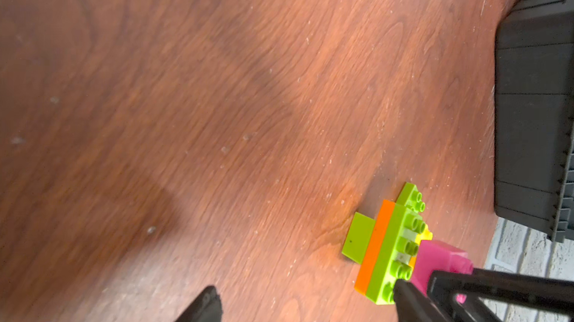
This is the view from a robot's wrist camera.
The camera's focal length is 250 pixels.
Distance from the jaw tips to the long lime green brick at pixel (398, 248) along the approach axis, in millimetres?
approx. 66 millimetres
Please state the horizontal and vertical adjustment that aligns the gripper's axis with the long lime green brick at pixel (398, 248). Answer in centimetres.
6.1 centimetres right, 5.1 centimetres down
